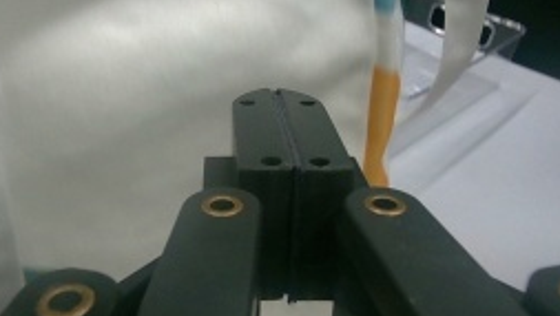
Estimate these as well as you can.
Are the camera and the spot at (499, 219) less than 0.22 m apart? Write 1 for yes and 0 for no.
0

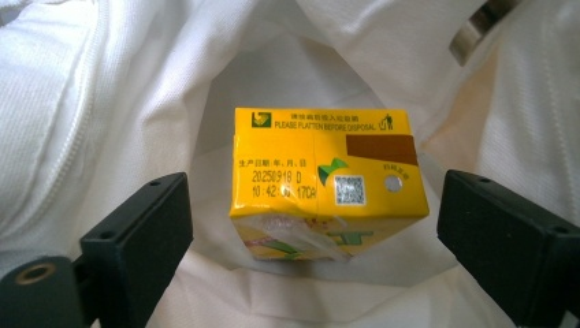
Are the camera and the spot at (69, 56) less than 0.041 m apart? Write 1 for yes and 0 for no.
0

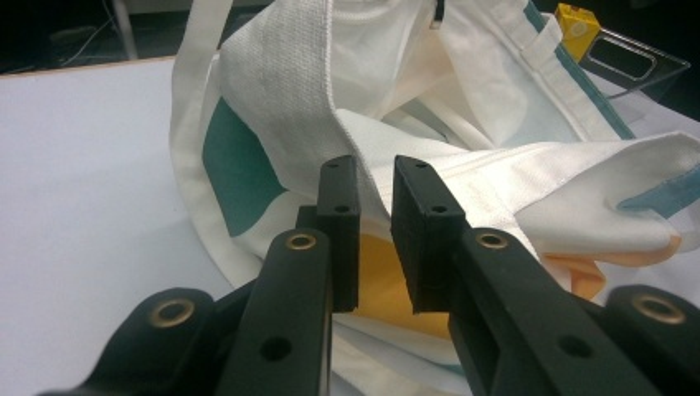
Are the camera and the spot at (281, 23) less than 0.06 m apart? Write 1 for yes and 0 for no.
0

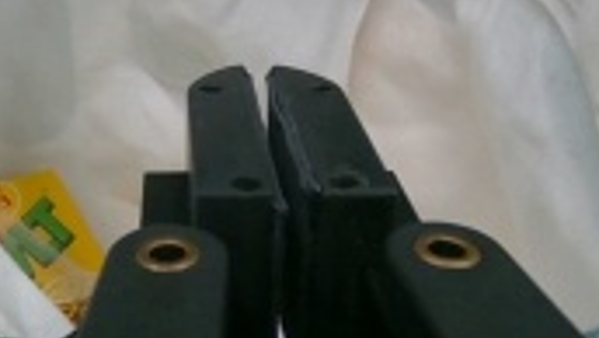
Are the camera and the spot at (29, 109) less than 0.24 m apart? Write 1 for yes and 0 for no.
0

